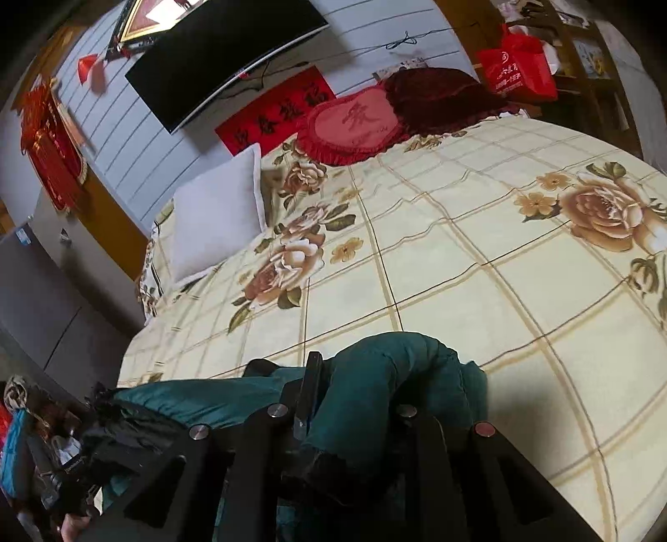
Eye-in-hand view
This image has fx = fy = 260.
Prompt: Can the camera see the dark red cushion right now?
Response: Yes

